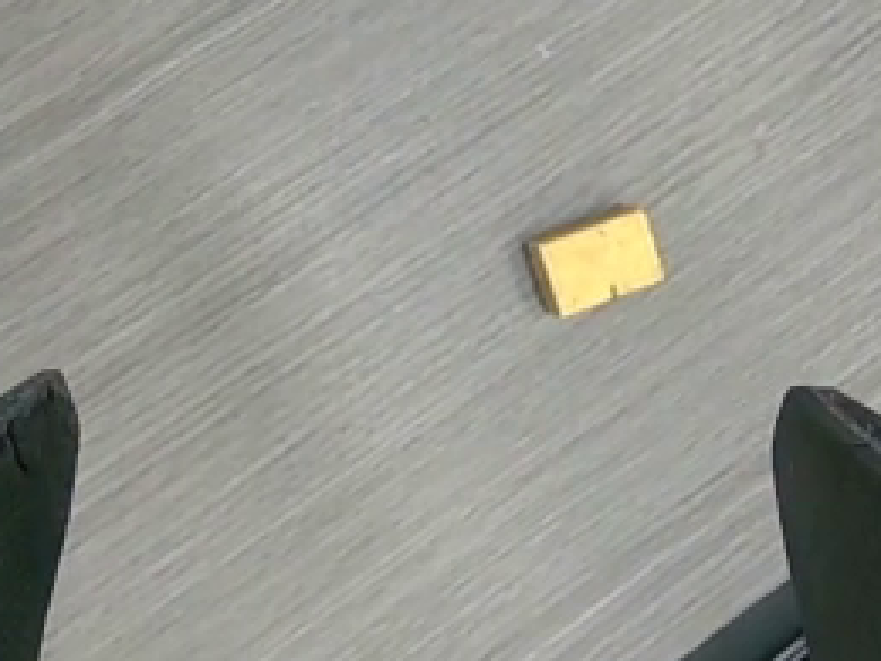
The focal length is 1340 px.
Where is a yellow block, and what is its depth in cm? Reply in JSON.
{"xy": [594, 262], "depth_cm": 36.8}
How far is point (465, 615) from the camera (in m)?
0.38
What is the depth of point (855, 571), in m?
0.12
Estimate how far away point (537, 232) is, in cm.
37.7
